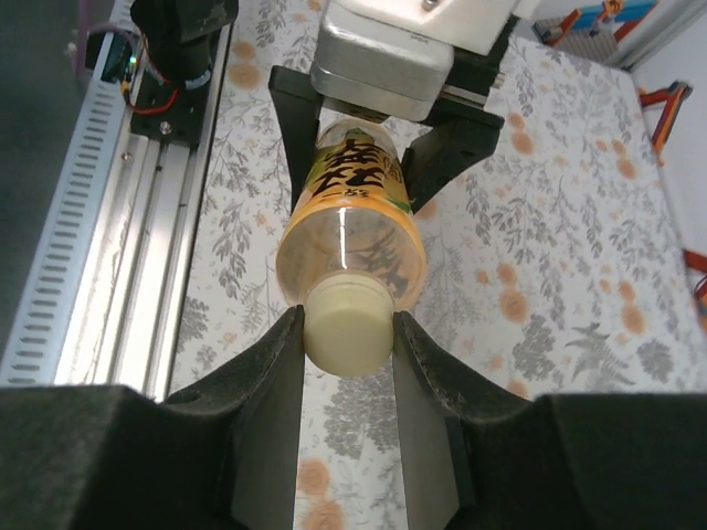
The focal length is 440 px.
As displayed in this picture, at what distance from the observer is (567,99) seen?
72.0cm

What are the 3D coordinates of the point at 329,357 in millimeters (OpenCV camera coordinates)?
(-8, 31, 142)

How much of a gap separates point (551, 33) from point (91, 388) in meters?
0.979

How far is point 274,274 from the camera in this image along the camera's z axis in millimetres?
456

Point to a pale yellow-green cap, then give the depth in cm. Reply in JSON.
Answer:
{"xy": [350, 327], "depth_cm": 13.8}

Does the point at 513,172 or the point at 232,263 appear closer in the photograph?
the point at 232,263

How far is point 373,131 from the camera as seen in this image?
0.845ft

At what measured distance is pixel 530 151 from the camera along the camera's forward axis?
0.647 meters

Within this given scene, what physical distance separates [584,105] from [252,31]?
0.551 meters

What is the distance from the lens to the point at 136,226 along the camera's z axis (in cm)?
42.9

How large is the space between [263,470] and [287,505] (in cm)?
3.6

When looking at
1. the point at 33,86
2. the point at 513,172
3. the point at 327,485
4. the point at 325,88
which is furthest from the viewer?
the point at 513,172

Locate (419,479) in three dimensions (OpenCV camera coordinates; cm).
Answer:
(1.4, 4.7, 9.3)

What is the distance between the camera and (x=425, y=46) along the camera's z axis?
129 mm

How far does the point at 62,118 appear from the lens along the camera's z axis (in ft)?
1.451

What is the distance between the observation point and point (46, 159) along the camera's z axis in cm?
42.3

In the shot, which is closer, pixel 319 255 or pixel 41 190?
pixel 319 255

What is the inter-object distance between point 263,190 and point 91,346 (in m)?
0.228
